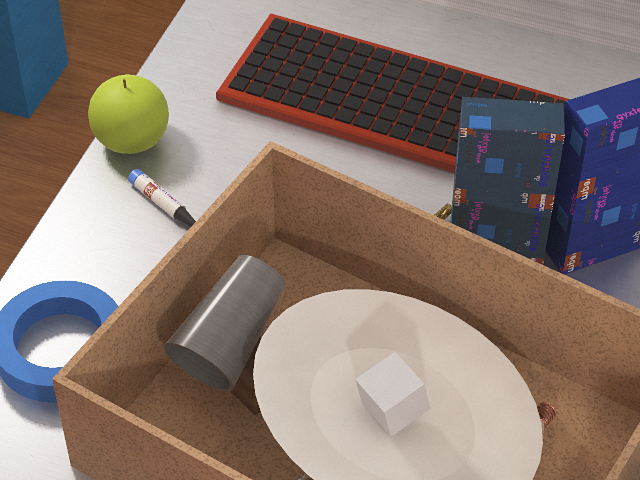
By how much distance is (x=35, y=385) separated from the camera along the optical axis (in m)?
1.31

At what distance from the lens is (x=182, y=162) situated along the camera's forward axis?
150.7 centimetres

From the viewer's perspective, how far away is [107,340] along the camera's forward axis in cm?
123.0

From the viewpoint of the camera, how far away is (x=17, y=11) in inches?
101.44

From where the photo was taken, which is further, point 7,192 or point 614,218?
point 7,192

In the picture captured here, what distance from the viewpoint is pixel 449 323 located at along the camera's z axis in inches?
51.90

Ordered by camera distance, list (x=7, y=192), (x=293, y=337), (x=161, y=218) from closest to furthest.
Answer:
(x=293, y=337) → (x=161, y=218) → (x=7, y=192)

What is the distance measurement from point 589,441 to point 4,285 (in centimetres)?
53.2

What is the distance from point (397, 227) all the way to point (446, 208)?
0.440 feet

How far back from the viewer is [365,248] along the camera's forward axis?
4.505 ft

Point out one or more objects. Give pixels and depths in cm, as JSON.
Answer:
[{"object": "cup", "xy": [227, 324], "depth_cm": 125.1}, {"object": "block", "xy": [393, 394], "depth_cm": 119.8}]

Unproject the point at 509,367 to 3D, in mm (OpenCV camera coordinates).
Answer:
(157, 105, 1298)

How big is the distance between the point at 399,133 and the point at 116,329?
401mm

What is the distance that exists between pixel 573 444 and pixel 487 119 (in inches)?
10.88

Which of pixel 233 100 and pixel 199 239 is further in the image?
pixel 233 100

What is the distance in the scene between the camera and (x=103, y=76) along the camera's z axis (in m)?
2.81

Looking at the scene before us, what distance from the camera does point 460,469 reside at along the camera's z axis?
48.09 inches

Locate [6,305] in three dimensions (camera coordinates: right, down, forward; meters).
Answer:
(-0.271, 0.057, 1.360)
